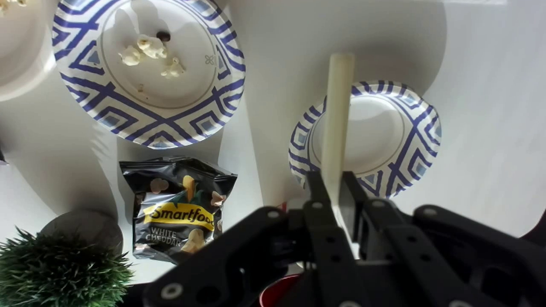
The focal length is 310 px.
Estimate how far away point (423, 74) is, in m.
0.304
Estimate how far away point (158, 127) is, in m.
0.298
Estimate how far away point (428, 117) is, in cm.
29.4
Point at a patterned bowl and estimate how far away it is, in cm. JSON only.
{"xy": [164, 112], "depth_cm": 30.7}
